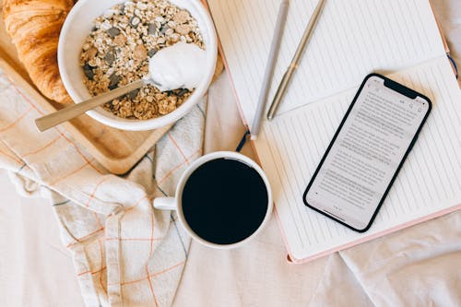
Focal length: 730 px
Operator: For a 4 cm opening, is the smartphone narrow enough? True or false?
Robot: False
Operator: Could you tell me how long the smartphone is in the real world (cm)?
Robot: 14.4 cm
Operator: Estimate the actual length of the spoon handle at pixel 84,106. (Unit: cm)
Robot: 10.1 cm
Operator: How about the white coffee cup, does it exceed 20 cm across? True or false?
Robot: False
